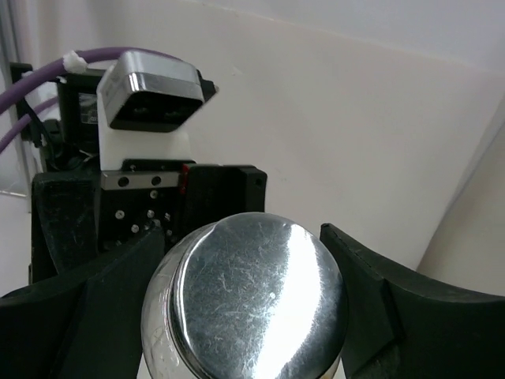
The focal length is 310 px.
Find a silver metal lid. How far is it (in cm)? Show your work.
Location: (258, 298)
Edges: (170, 296), (344, 296)
Size in pixels = 344 - 170 = 174 px
True size ≈ 5.7 cm
Distance from the camera = focal length · true size / size in pixels = 310 · 5.7 / 174 = 10.2 cm
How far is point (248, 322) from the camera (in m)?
0.10
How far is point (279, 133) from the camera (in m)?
0.72
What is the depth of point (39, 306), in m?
0.06
